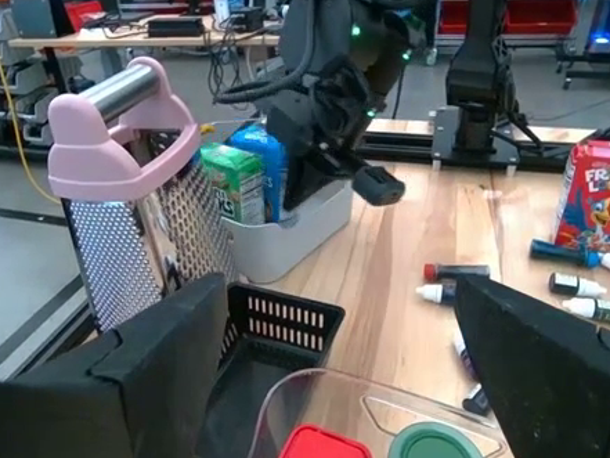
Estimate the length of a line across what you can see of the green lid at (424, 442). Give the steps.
Actual size ≈ 3.8 cm
Opposite edges: (393, 442), (470, 442)
Apparent size = 470 − 393 = 77 px
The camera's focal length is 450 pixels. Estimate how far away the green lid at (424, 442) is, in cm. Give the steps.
Distance = focal length × actual size ÷ apparent size = 450 × 3.8 ÷ 77 = 22.2 cm
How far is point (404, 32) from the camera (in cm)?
37.8
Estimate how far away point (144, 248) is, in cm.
32.0
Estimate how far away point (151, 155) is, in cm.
38.4
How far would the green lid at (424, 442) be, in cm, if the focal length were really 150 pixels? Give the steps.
Distance = focal length × actual size ÷ apparent size = 150 × 3.8 ÷ 77 = 7.4 cm
